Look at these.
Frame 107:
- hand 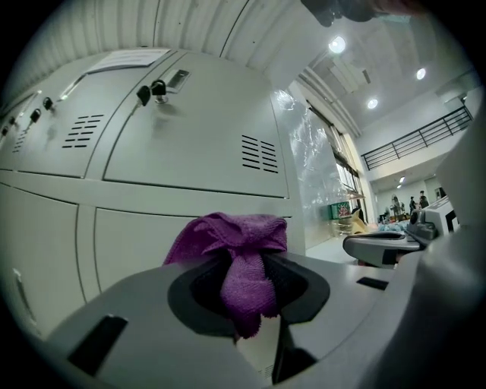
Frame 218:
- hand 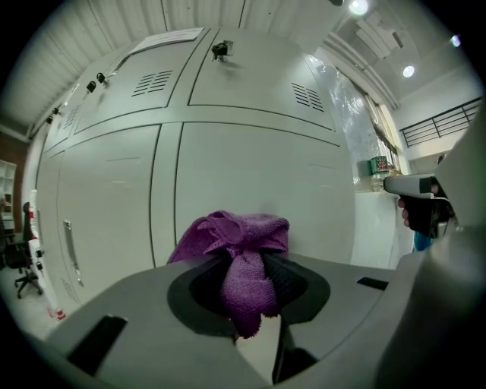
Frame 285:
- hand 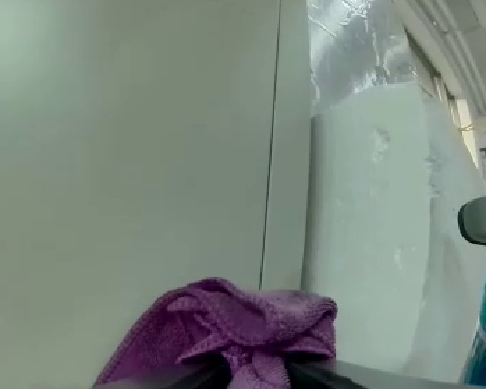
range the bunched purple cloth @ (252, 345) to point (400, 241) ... 111 mm
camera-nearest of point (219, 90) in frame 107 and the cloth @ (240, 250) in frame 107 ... The cloth @ (240, 250) in frame 107
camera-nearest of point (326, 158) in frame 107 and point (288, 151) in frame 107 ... Point (288, 151) in frame 107
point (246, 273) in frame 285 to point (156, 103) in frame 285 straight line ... 110 mm
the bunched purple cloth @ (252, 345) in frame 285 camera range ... 69 mm
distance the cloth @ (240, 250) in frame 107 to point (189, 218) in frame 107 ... 65 mm
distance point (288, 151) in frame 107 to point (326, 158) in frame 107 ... 362 mm
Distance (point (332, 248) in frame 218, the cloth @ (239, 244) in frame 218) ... 173 mm
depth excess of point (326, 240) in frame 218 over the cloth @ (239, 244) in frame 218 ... 67 mm
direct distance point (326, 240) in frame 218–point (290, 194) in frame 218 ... 99 mm
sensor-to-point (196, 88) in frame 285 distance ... 124 mm
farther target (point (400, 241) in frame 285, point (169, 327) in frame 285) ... Point (400, 241) in frame 285
